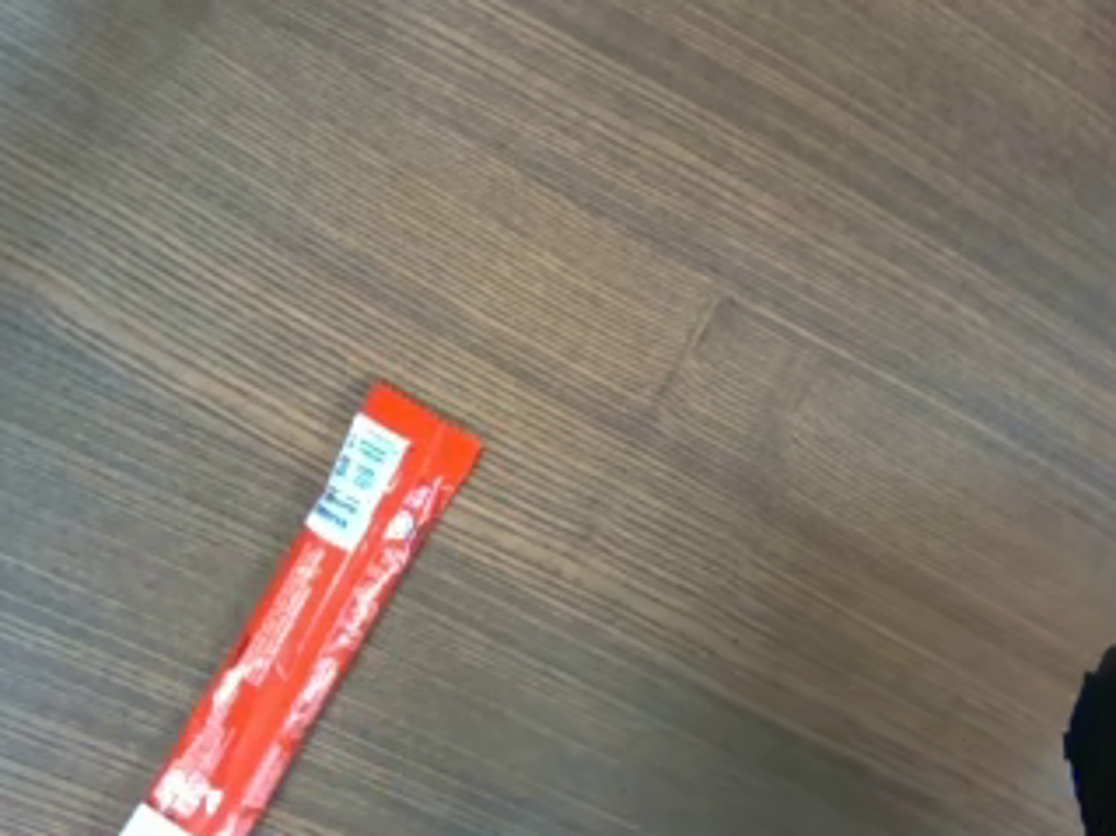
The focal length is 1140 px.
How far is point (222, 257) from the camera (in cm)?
30.4
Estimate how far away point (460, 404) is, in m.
0.318
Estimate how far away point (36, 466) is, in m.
0.294
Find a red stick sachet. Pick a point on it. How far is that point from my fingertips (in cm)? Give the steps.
Where the fingertips would meet: at (505, 713), depth ≈ 9.5 cm
Red stick sachet: at (411, 452), depth ≈ 31.5 cm
Forward = object depth − fingertip depth = 31.5 − 9.5 = 22.0 cm
Right of the fingertips ≈ -2.8 cm
Down from the fingertips ≈ 0.5 cm
Distance = √(forward² + right² + down²) = √(22.0² + (-2.8)² + 0.5²) = 22.2 cm
